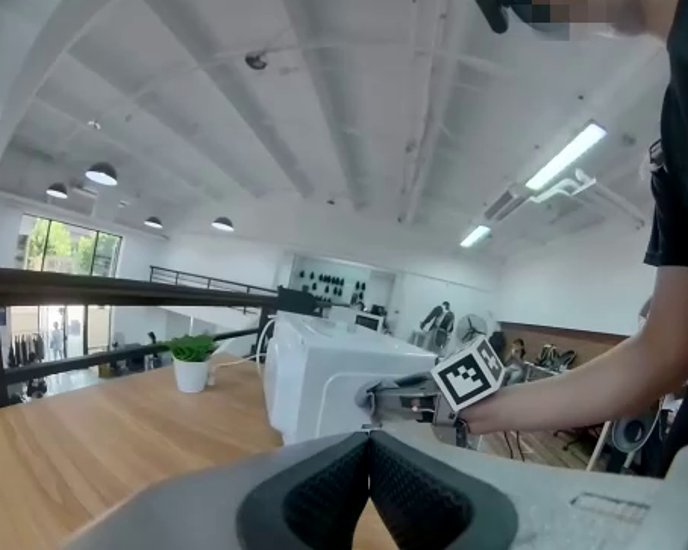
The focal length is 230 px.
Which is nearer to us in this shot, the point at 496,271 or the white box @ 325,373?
the white box @ 325,373
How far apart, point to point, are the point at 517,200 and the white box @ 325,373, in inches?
129.1 in
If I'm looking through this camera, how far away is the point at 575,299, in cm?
251.7 cm
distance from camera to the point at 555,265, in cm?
317.7 cm
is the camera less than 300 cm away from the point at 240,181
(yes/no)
no
